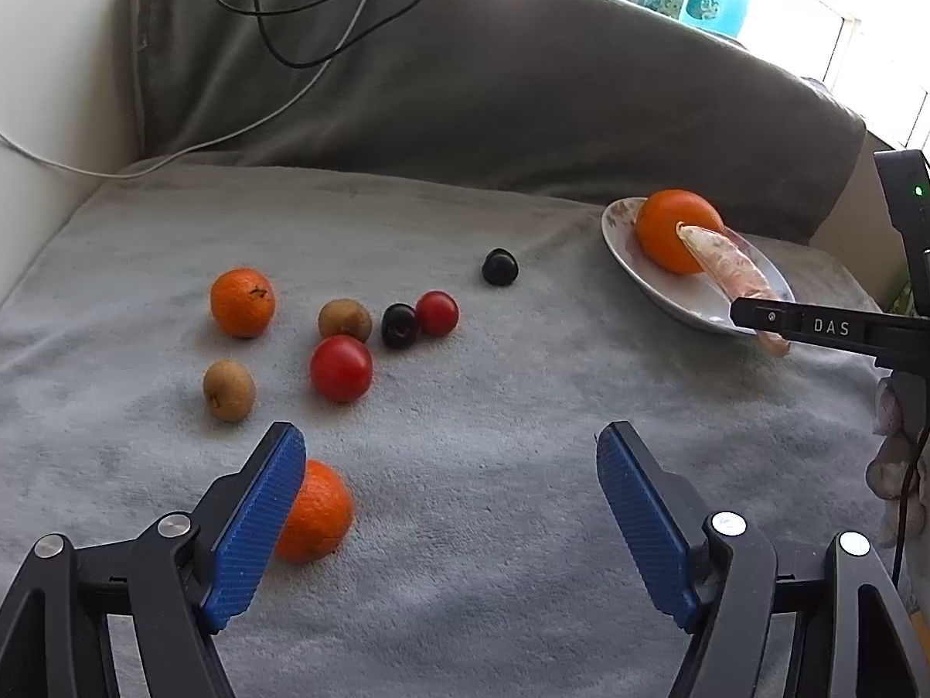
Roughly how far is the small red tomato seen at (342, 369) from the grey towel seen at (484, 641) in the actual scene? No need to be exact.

0.13 meters

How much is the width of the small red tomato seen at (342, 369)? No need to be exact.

0.03 meters

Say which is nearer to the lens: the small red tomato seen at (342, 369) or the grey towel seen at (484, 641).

The grey towel

